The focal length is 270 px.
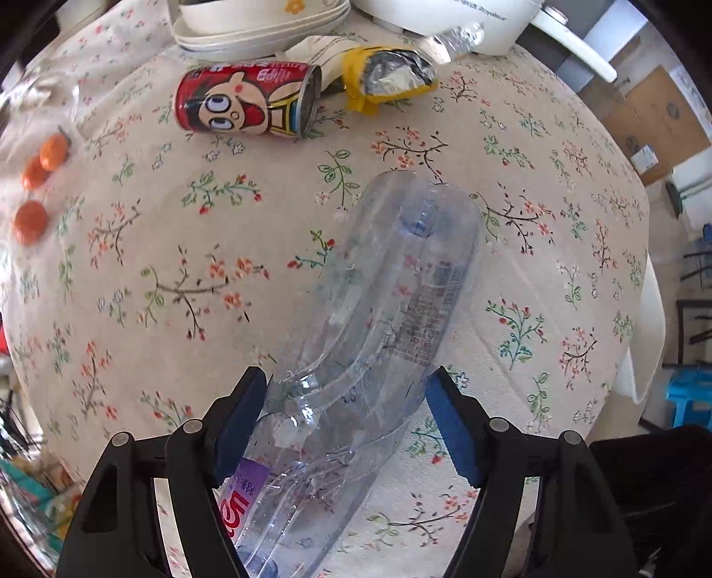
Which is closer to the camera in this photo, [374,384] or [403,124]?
[374,384]

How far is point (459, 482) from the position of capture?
0.133m

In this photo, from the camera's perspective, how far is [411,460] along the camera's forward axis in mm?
133

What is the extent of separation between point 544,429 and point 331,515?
6.09 inches

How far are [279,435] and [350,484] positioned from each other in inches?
1.89

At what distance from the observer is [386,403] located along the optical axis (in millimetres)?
130

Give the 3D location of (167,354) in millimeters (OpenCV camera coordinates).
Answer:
(-101, 31, 127)

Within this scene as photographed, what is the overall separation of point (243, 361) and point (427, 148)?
0.178 metres

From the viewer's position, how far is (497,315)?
150 millimetres

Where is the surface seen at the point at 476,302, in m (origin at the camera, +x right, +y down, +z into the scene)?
(0.076, 0.001, 0.150)

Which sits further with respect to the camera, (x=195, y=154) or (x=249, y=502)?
(x=195, y=154)

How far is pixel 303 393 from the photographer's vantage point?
0.414ft

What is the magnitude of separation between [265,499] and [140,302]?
0.132 metres

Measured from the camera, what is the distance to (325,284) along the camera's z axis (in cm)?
14.1

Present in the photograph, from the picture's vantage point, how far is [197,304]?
133mm

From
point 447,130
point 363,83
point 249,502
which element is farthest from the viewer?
point 447,130

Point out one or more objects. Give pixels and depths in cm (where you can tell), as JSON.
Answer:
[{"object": "floral tablecloth", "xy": [534, 187], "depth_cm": 16.9}, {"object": "clear crushed plastic bottle", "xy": [378, 320]}, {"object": "yellow foil snack wrapper", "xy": [387, 80]}, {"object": "red cartoon can", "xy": [245, 107], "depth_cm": 11.6}]

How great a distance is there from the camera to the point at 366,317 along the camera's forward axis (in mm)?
135
